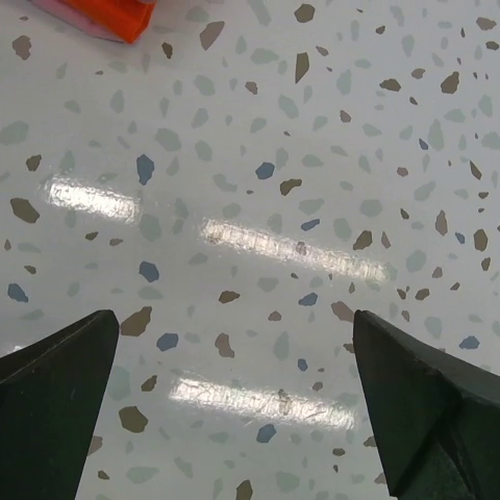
What's the approach-axis offset to the pink cloth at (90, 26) from the fingertips?
[A] 12.6 cm
[B] 3.8 cm
[C] 6.9 cm
[D] 23.0 cm
[D]

Find the left/right offset of the pink cloth relative to the tips of the gripper.
[A] 10.8 cm to the left
[B] 10.8 cm to the right
[A]

